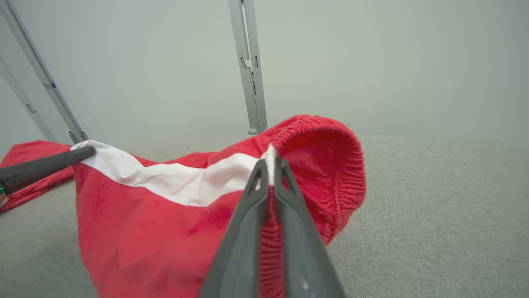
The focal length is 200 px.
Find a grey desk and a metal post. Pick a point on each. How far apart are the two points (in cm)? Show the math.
Grey desk: at (434, 215), depth ≈ 23.3 cm
Metal post: at (250, 83), depth ≈ 71.6 cm
Offset across the image ≈ 39.7 cm
Depth offset = 71.6 - 23.3 = 48.3 cm
Straight-line distance = sqrt(offset across the image^2 + depth offset^2) = sqrt(39.7^2 + 48.3^2) = 62.5 cm
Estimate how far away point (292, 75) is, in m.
0.667
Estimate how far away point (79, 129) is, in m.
1.059
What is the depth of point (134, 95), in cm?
86.1
